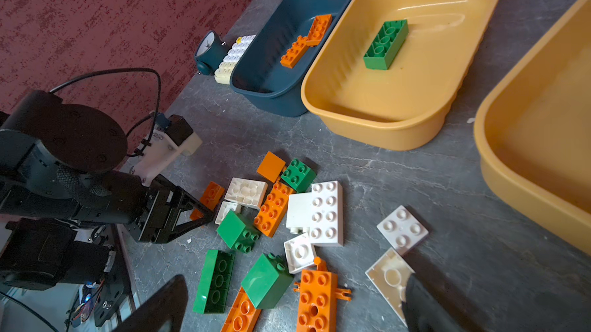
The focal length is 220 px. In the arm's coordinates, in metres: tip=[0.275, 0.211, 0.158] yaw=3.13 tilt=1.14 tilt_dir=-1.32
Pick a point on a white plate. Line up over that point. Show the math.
White plate: at (388, 278)
Where the gripper would land: (370, 311)
Error right in the image ≈ 0.024 m
Error up in the image ≈ 0.020 m
Image right, in the arm's axes = (cos(yaw), sin(yaw)) = (cos(3.13), sin(3.13)) = (-1.000, 0.012)
Image up, in the arm's axes = (-sin(yaw), cos(yaw)) = (-0.012, -1.000)
Move = error right * image right + error up * image up = 0.024 * (-1.000, 0.012) + 0.020 * (-0.012, -1.000) = (-0.024, -0.020) m
New position = tip + move = (0.275, 0.211) + (-0.024, -0.020) = (0.251, 0.191) m
Distance to move = sqrt((-0.024)^2 + (-0.020)^2) = 0.031 m
Lined up before moving (within 0.02 m)? 0.031 >= 0.02, so no
